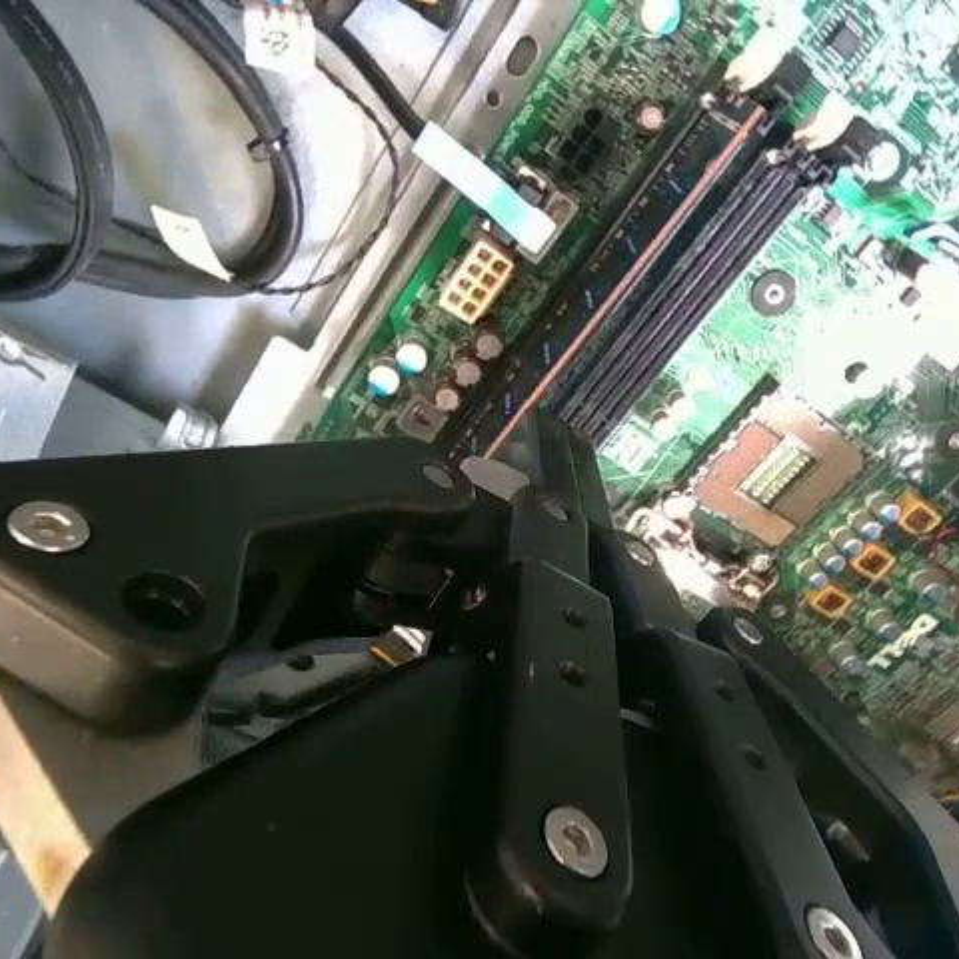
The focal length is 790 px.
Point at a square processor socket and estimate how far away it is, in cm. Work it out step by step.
Position in the image: (786, 460)
Opposite edges: (731, 523), (825, 420)
Span in pixels = sqrt((825 - 731)^2 + (523 - 420)^2) = 139 px
Real span: about 4.0 cm
Distance = focal length * real span / span in pixels = 790 * 4.0 / 139 = 22.7 cm
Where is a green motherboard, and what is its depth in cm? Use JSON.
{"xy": [870, 458], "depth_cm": 22.7}
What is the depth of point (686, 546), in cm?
23.8
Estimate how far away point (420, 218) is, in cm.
20.2
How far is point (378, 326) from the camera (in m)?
0.206
